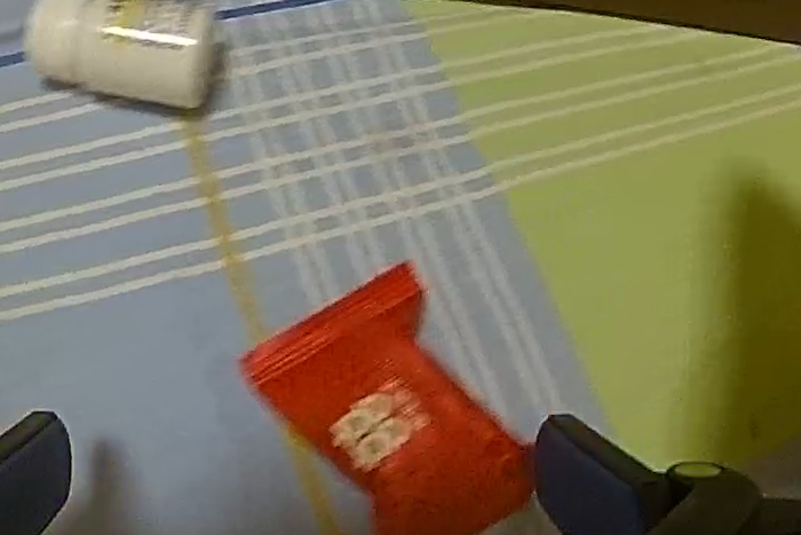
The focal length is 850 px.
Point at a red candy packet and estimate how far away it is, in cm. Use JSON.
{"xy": [350, 376], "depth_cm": 18.6}
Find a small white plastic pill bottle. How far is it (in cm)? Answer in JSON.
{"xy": [128, 45], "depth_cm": 20.8}
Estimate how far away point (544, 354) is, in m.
0.21
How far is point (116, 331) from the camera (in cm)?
19.8
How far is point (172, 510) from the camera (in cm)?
18.1
